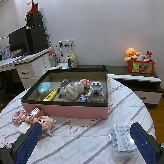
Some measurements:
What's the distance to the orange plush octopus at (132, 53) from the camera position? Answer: 1.133 m
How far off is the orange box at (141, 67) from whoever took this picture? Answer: 1.133 m
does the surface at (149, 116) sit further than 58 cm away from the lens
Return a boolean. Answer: false
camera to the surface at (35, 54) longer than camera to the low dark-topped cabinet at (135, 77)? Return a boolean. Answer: true
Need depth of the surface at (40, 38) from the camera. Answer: 1.320 m
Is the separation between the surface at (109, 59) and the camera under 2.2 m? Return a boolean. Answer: true
